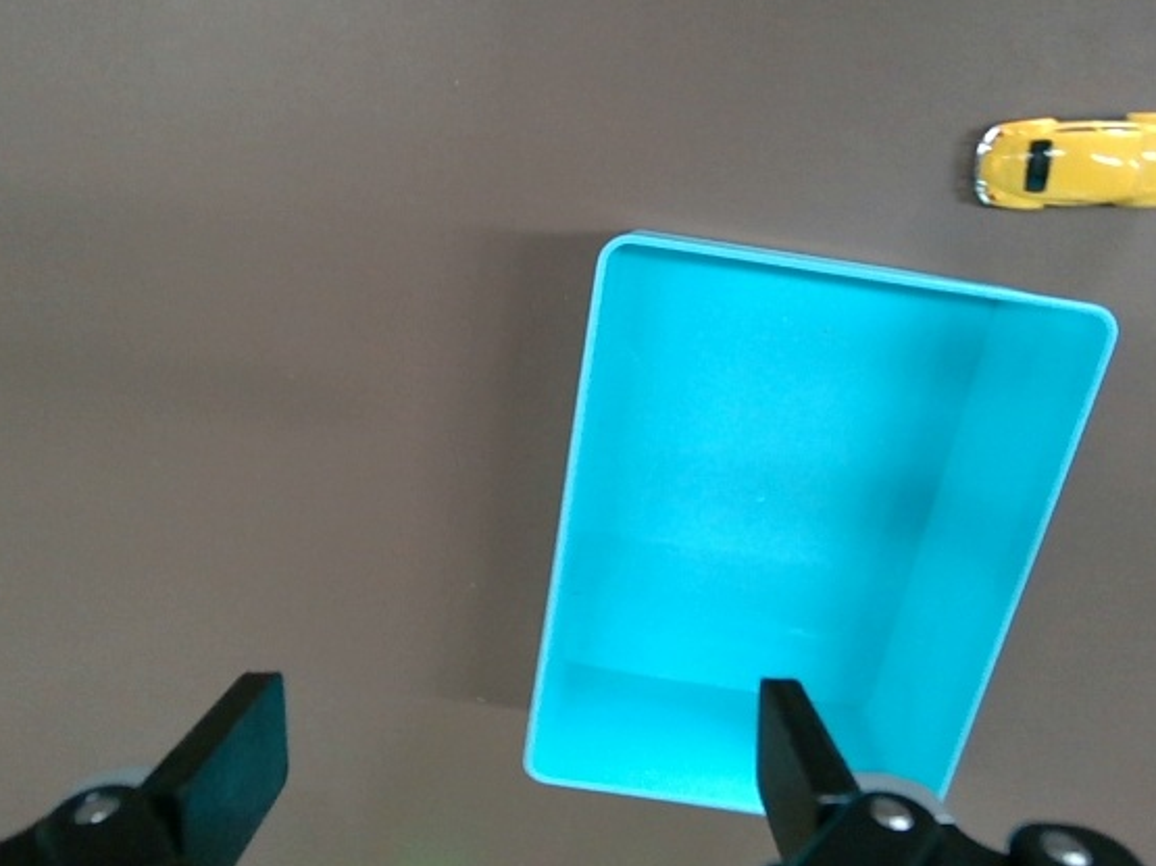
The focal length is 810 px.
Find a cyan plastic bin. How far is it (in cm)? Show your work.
Position in the image: (819, 461)
Edges: (566, 503), (1027, 572)
Span in the image = √((1027 - 566)² + (572 - 503)²) = 466 px
Real span ≈ 26.3 cm
Depth = focal length · real span / span in the image = 810 · 26.3 / 466 = 45.7 cm
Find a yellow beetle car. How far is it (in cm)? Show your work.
Position in the image: (1032, 161)
Edges: (1085, 122), (1087, 205)
Span in the image = √((1087 - 1085)² + (205 - 122)²) = 83 px
Real span ≈ 4.3 cm
Depth = focal length · real span / span in the image = 810 · 4.3 / 83 = 42.0 cm
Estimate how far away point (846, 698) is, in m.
0.553
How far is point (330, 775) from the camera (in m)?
0.600
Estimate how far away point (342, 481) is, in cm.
52.4
